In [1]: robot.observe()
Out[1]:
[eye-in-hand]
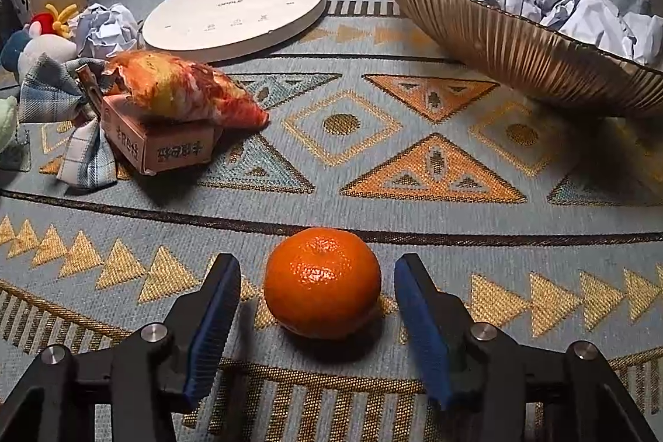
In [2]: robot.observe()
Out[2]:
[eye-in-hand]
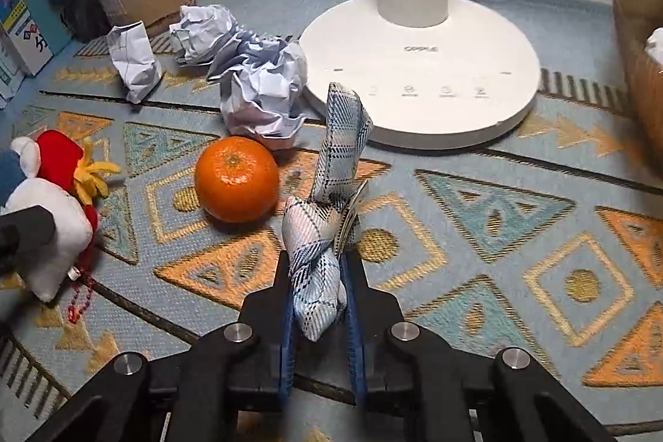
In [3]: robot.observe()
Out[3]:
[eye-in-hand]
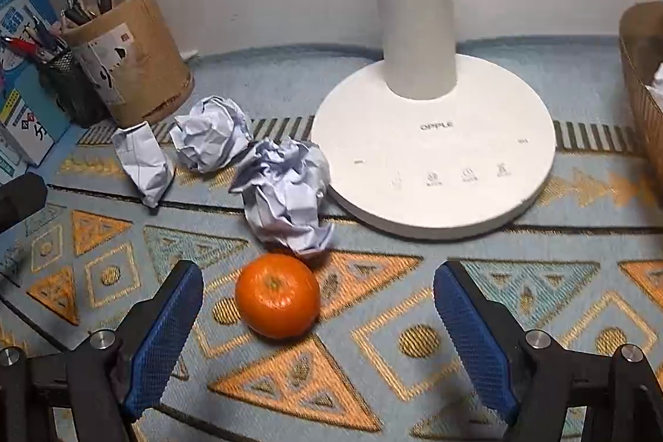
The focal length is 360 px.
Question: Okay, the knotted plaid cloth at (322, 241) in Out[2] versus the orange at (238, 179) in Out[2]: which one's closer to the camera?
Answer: It looks like the knotted plaid cloth is nearer.

